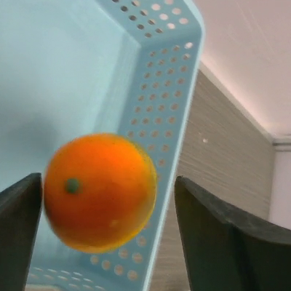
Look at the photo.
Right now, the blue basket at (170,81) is 18.7 centimeters from the gripper tips.
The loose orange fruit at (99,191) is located 2.1 centimeters from the end effector's fingertips.
